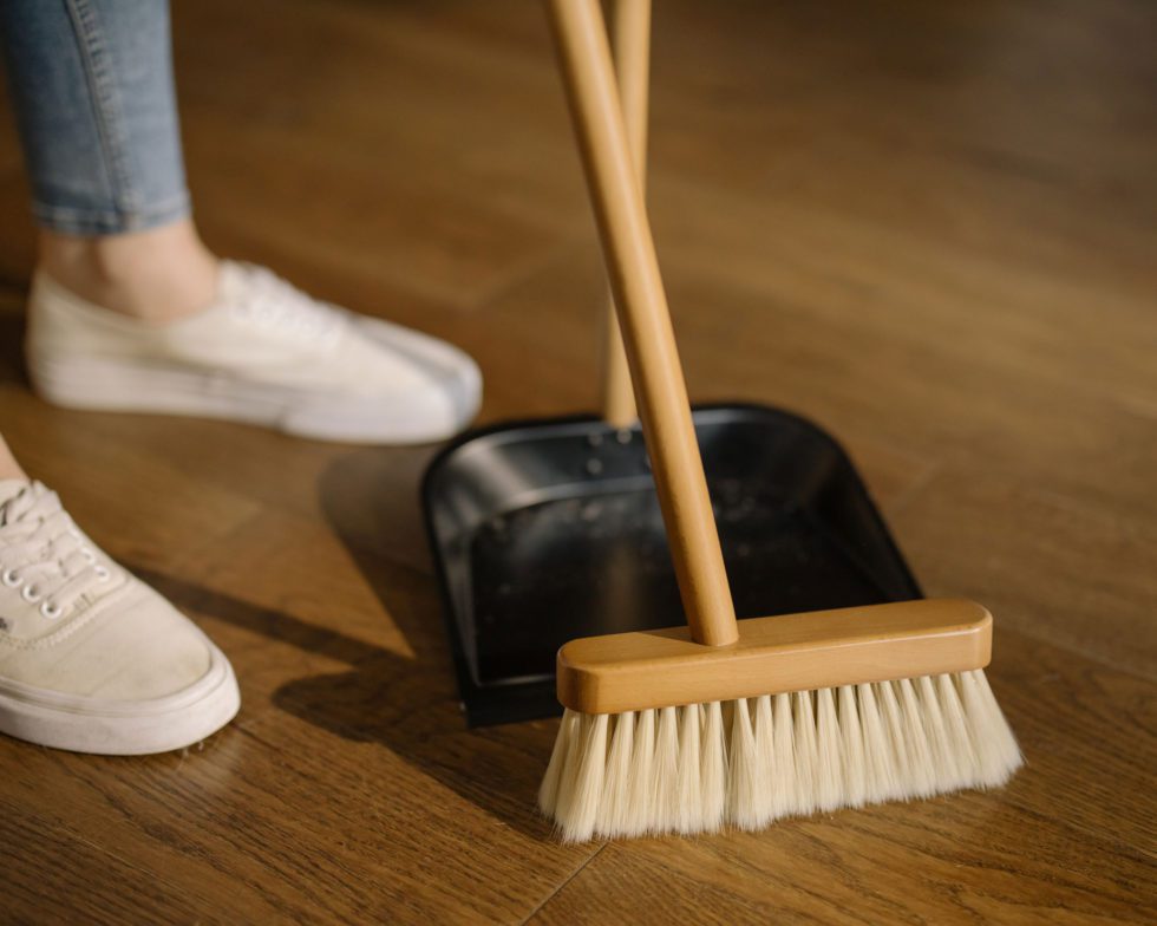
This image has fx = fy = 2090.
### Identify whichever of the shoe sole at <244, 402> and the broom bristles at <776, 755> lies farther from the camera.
The shoe sole.

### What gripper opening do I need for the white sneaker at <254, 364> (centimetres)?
9.0 cm.

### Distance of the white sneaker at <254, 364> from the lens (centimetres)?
126.4 cm.

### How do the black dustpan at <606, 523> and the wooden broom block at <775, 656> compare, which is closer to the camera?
The wooden broom block.

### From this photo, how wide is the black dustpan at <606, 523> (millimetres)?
238 mm.

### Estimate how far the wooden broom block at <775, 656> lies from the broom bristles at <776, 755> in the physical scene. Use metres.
0.056 m.

